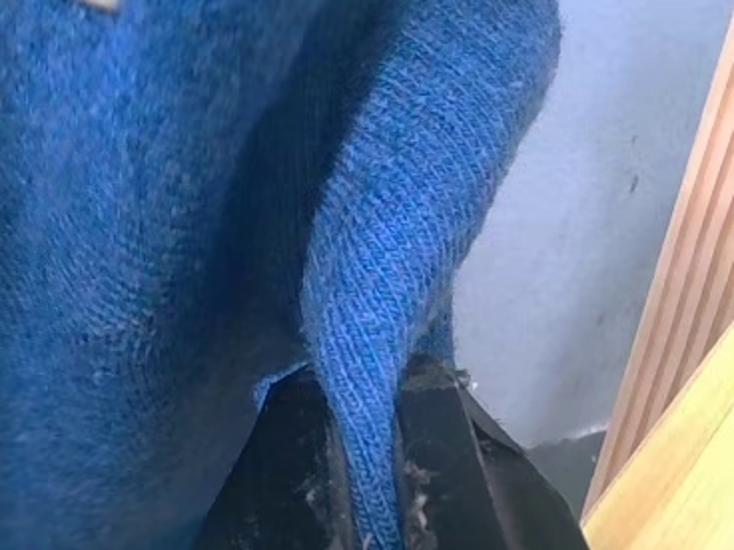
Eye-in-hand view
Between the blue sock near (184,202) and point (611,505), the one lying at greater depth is point (611,505).
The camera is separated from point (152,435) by 3 inches.
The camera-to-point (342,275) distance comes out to 3 inches.
